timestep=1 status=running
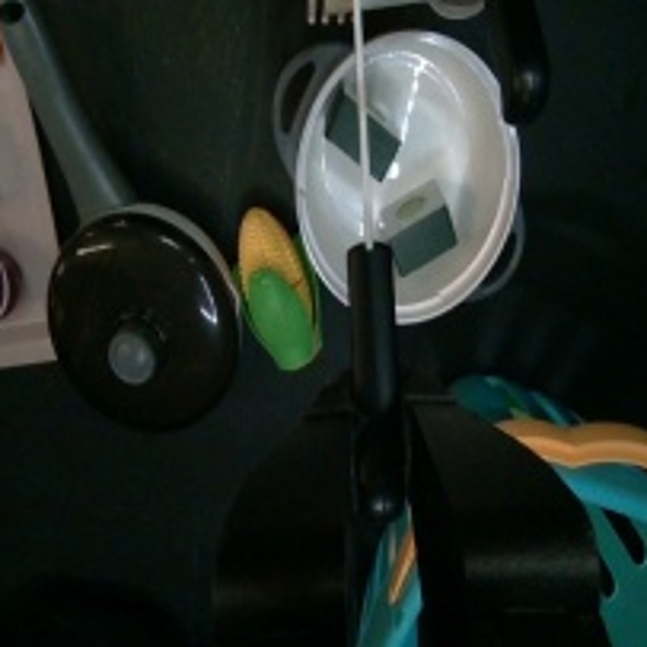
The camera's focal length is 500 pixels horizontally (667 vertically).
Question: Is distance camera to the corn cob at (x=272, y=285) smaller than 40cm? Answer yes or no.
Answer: yes

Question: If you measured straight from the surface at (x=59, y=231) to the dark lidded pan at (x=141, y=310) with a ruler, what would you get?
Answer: The surface at (x=59, y=231) and the dark lidded pan at (x=141, y=310) are 7.5cm apart.

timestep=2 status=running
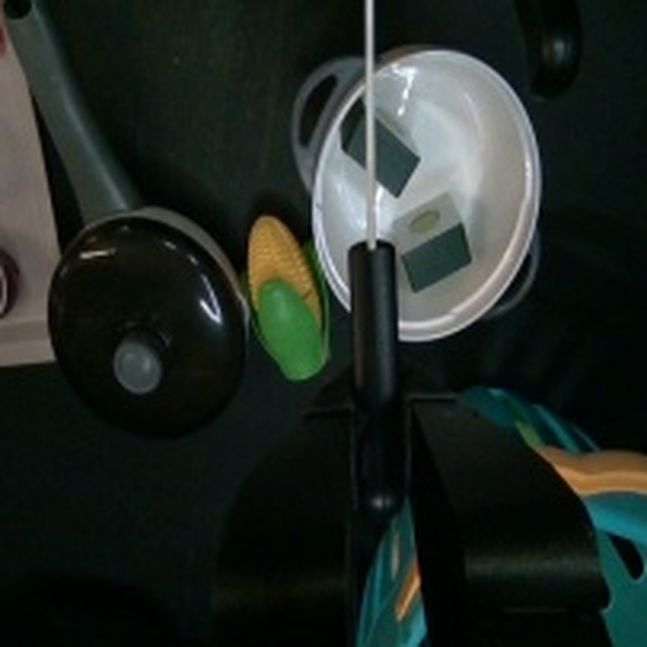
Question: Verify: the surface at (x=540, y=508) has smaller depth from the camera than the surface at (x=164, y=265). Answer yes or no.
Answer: yes

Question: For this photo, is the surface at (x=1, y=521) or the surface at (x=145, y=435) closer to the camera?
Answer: Between the surface at (x=1, y=521) and the surface at (x=145, y=435), the one more in the foreground is the surface at (x=145, y=435).

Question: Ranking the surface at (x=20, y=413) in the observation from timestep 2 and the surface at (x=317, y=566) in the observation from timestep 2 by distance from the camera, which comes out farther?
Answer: For the surface at (x=20, y=413) in the observation from timestep 2 versus the surface at (x=317, y=566) in the observation from timestep 2, the deeper object is the surface at (x=20, y=413) in the observation from timestep 2.

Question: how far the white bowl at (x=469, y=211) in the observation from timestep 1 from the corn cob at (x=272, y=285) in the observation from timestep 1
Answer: Measured point to point, the white bowl at (x=469, y=211) in the observation from timestep 1 and the corn cob at (x=272, y=285) in the observation from timestep 1 are 12.0cm apart.

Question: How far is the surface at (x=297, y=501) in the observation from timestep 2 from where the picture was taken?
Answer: Looking through the camera, the surface at (x=297, y=501) in the observation from timestep 2 is about 8.1cm away.

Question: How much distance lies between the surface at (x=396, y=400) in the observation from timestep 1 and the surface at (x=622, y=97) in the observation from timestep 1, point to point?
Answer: The surface at (x=622, y=97) in the observation from timestep 1 lies at a distance from the surface at (x=396, y=400) in the observation from timestep 1 of about 27.5cm.

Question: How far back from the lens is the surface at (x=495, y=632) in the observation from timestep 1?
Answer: The z-distance from the camera to the surface at (x=495, y=632) in the observation from timestep 1 is 6.9cm.

